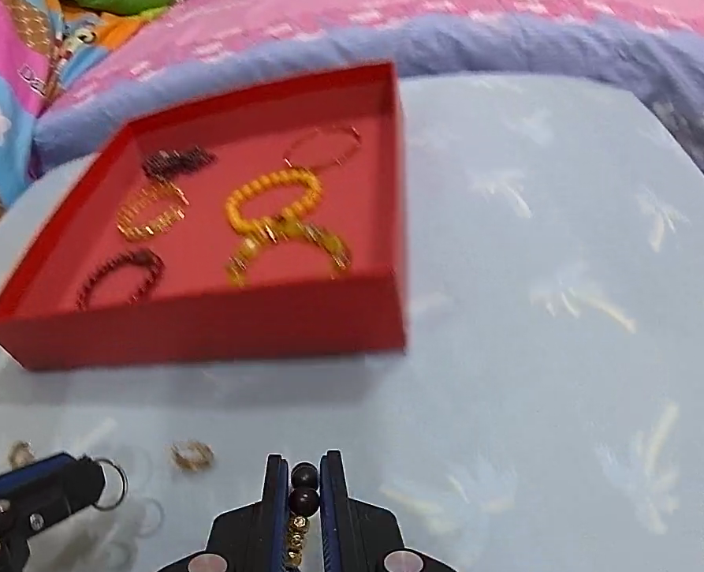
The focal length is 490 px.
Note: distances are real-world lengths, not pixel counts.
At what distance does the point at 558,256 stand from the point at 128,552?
0.251 metres

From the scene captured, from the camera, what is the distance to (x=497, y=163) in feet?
1.002

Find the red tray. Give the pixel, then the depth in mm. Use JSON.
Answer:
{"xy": [215, 326], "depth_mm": 210}

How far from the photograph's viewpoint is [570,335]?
0.206m

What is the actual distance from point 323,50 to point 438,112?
168 millimetres

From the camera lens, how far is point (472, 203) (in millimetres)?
281

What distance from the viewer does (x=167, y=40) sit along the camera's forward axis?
0.644m

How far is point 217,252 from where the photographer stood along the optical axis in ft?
0.976

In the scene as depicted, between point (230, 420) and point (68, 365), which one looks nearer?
point (230, 420)

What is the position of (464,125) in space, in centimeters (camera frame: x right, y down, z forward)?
(8.5, -12.1, 34.7)

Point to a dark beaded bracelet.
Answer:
[302, 499]

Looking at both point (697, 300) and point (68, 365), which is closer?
point (697, 300)

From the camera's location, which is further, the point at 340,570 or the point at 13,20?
the point at 13,20

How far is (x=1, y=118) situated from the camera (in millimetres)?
476

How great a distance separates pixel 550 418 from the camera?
0.181 metres

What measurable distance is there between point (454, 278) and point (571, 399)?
0.283ft

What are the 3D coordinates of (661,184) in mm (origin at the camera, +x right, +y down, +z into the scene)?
(202, -72, 269)

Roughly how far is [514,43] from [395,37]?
0.117m

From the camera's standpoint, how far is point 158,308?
0.203 m
